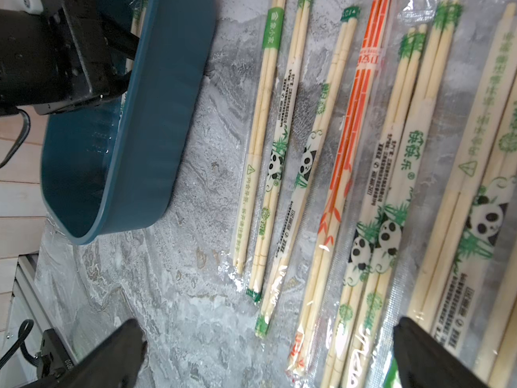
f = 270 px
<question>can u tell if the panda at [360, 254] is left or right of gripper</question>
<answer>From what I can see, right.</answer>
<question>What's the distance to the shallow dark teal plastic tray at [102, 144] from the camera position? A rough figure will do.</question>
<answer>The shallow dark teal plastic tray at [102, 144] sits about 32 centimeters away.</answer>
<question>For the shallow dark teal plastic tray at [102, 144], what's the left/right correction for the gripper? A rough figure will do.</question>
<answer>Probably 20 centimeters to the left.</answer>
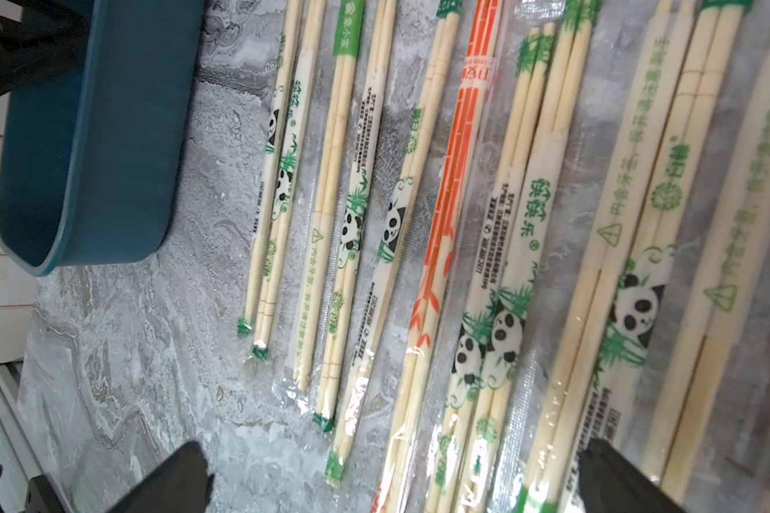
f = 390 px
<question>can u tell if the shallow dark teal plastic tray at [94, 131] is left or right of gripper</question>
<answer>From what I can see, left.</answer>
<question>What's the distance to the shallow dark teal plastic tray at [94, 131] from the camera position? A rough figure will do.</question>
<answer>The shallow dark teal plastic tray at [94, 131] sits about 23 centimeters away.</answer>
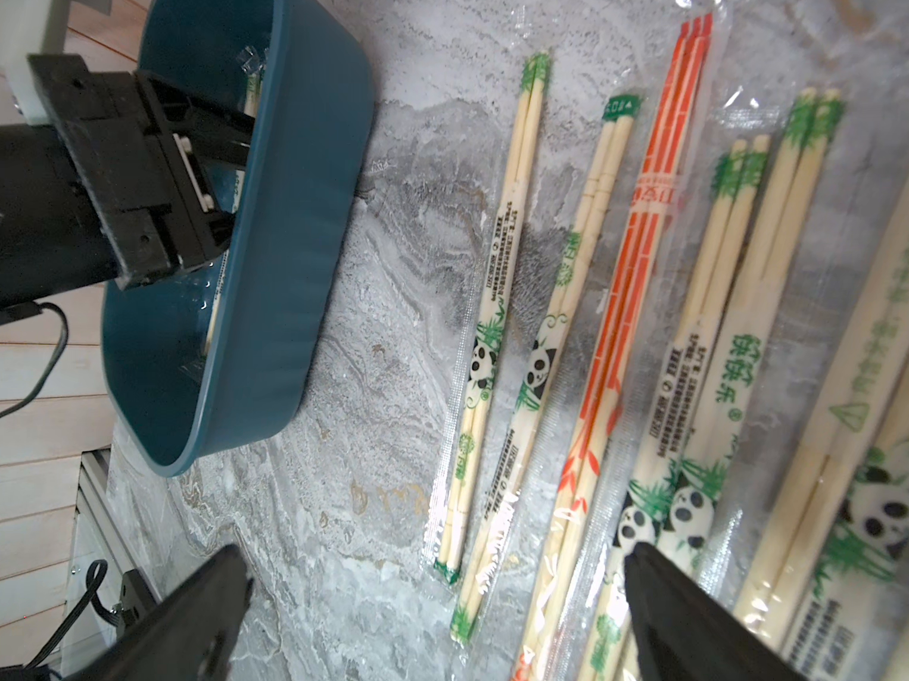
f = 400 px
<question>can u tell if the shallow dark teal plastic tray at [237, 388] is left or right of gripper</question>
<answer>From what I can see, left.</answer>
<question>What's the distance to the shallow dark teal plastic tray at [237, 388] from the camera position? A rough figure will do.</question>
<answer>The shallow dark teal plastic tray at [237, 388] sits about 19 centimeters away.</answer>
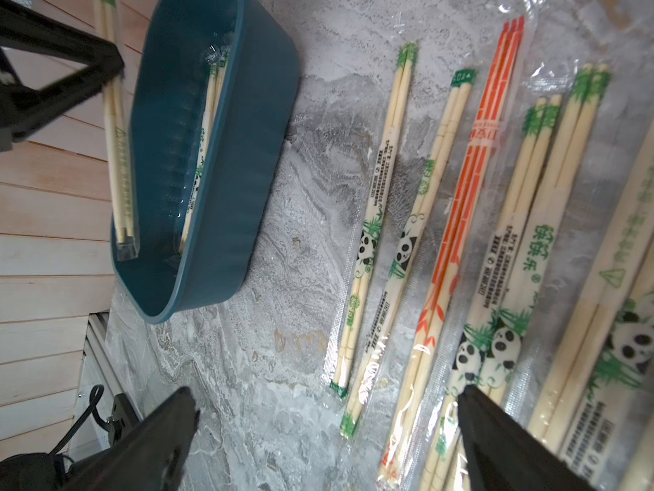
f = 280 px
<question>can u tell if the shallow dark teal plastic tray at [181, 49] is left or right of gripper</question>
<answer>From what I can see, left.</answer>
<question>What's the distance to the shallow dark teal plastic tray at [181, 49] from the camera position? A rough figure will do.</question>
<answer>The shallow dark teal plastic tray at [181, 49] sits about 26 centimeters away.</answer>
